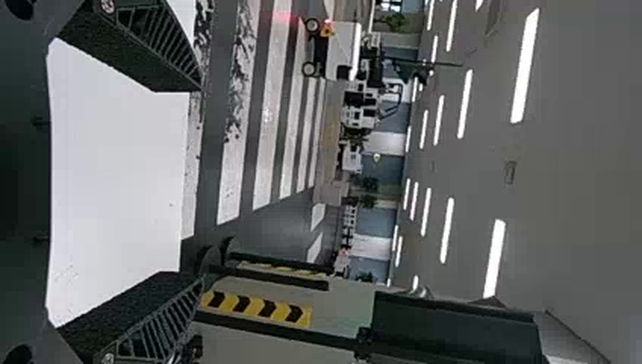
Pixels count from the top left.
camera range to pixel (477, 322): 1.45 meters
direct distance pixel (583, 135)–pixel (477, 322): 2.03 meters
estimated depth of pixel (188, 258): 2.09 meters
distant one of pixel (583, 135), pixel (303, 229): pixel (303, 229)
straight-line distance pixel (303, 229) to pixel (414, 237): 4.76 meters
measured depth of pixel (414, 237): 9.63 meters
